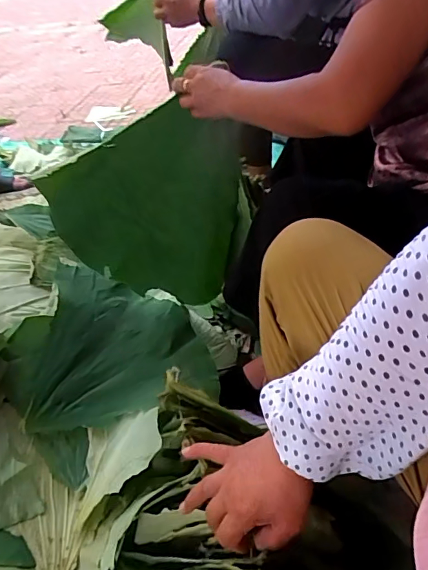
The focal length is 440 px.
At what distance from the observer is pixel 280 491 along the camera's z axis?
42.5 centimetres

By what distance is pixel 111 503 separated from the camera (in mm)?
725

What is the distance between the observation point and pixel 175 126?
32.52 inches

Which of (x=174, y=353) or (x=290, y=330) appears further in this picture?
(x=174, y=353)

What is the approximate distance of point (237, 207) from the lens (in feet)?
3.077

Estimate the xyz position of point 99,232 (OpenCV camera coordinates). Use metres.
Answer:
(-0.226, -0.104, 0.898)

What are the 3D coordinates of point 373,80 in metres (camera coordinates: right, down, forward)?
(0.207, -0.266, 0.575)

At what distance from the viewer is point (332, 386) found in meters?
0.382

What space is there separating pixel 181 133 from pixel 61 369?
1.617 ft

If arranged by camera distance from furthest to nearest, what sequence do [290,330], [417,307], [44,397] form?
[44,397] → [290,330] → [417,307]

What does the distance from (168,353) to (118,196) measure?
12.93 inches

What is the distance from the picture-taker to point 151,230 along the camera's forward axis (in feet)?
3.022

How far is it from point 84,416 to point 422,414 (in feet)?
2.030

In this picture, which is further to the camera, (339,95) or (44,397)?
(44,397)

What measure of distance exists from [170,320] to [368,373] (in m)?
0.652

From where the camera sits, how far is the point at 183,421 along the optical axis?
556 millimetres

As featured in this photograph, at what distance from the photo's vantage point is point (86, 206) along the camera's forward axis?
87.3cm

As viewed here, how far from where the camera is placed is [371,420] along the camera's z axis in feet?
1.241

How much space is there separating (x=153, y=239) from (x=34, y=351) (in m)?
0.315

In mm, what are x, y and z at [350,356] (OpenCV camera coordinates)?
(114, 60, 366)

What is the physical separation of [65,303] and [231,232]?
0.374m

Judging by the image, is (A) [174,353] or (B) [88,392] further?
(A) [174,353]

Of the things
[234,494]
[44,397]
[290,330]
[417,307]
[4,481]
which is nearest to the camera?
[417,307]
